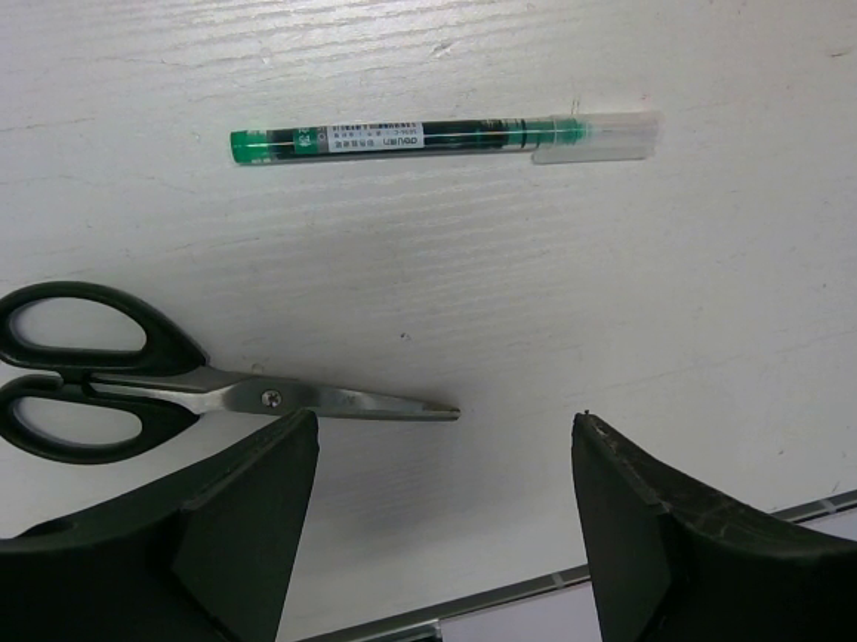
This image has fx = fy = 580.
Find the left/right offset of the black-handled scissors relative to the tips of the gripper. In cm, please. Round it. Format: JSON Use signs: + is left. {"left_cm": 10}
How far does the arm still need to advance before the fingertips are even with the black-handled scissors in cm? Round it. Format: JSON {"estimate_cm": 4}
